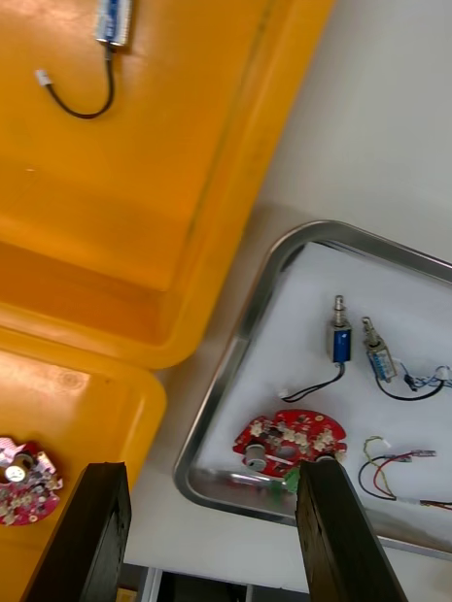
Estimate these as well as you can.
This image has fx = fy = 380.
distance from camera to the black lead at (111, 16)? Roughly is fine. roughly 19 centimetres
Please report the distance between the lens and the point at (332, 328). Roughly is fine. roughly 28 centimetres
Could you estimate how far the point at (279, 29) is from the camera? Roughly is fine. roughly 16 centimetres
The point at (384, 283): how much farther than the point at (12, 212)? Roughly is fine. roughly 4 centimetres
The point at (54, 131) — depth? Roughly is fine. roughly 22 centimetres
